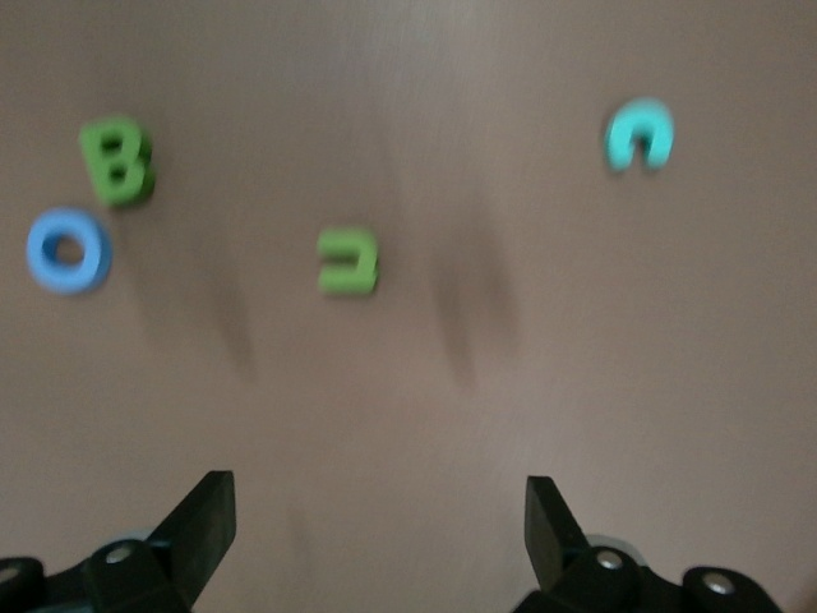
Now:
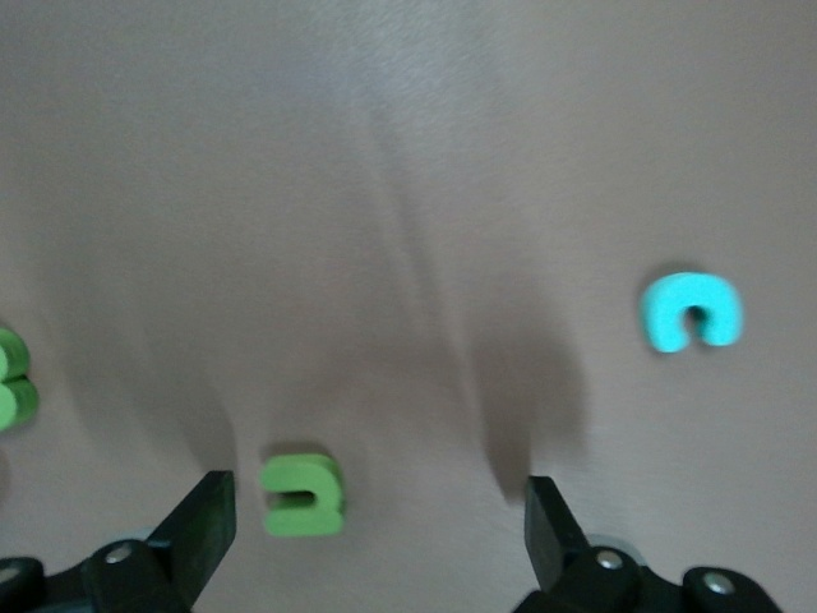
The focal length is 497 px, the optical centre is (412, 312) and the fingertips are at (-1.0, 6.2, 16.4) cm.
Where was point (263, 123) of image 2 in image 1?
out of view
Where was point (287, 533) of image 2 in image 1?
[334, 287]
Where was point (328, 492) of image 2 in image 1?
[367, 257]
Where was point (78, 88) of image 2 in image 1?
out of view
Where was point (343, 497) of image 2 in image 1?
[377, 260]
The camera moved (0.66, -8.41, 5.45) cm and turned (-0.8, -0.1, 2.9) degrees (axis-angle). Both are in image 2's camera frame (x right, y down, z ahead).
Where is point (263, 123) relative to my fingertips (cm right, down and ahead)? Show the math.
Match in image 1: out of view, so can't triangulate
Estimated depth ≈ 14.6 cm
Right of the camera = (x - centre x) * depth / focal length = (263 - 412) * 14.6 / 497 = -4.4 cm
Down from the camera = (y - centre y) * depth / focal length = (123 - 312) * 14.6 / 497 = -5.6 cm
From the fingertips = (right, down, depth) - fingertips = (-4.4, -5.6, 14.6) - (-1.0, 6.2, 16.4) = (-3.4, -11.8, -1.8) cm
Is that point where the fingertips would close? no
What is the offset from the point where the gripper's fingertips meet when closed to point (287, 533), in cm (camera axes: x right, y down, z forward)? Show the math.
Match in image 1: (334, 287)
Lens distortion: small
With the camera's turn undone = (334, 287) rotated by (0.8, 0.1, -2.9) degrees = (333, 284)
Shift in y = 284 - 533 = -249 px
Pixels from centre = 284 - 312 = -28 px
Depth = (focal length * move down - pixels from centre * move ahead) / shift = (497 * (-8.41) - (-28) * 5.45) / (-249) = (-4179.77 - (-152.6)) / (-249) = -4027.17 / (-249) = 16.2 cm
Right of the camera = (x - centre x) * depth / focal length = (287 - 412) * 16.2 / 497 = -4.1 cm
Down from the camera = (y - centre y) * depth / focal length = (533 - 312) * 16.2 / 497 = 7.2 cm
From the fingertips = (right, down, depth) - fingertips = (-4.1, 7.2, 16.2) - (-1.0, 6.2, 16.4) = (-3.1, 1.0, -0.2) cm
Is that point where the fingertips would close? maybe
